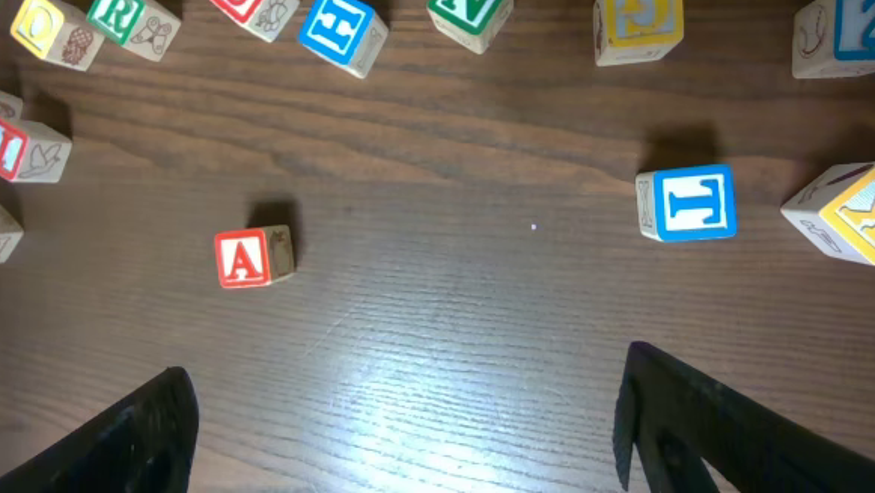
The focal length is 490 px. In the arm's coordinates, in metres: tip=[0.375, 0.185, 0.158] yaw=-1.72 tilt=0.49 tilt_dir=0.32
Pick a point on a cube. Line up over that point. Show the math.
Cube: at (685, 196)
Going straight down, the gripper lands at: (470, 288)
Error right in the picture: about 0.092 m
Error up in the picture: about 0.046 m
Picture right, in the arm's axes = (cos(yaw), sin(yaw)) = (cos(-1.72), sin(-1.72)) = (-0.149, -0.989)
Picture up, in the arm's axes = (-sin(yaw), cos(yaw)) = (0.989, -0.149)
Move = error right * picture right + error up * picture up = 0.092 * (-0.149, -0.989) + 0.046 * (0.989, -0.149) = (0.032, -0.098) m
New position = tip + move = (0.375, 0.185) + (0.032, -0.098) = (0.407, 0.087) m
Distance to move = sqrt(0.032^2 + (-0.098)^2) = 0.103 m
Already lined up (within 0.02 m)? 0.103 >= 0.02, so no
